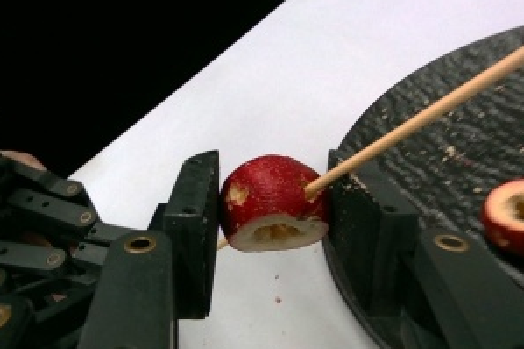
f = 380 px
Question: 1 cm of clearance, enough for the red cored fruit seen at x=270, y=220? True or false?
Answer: False.

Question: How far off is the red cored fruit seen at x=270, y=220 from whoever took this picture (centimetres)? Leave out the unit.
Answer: 8.8

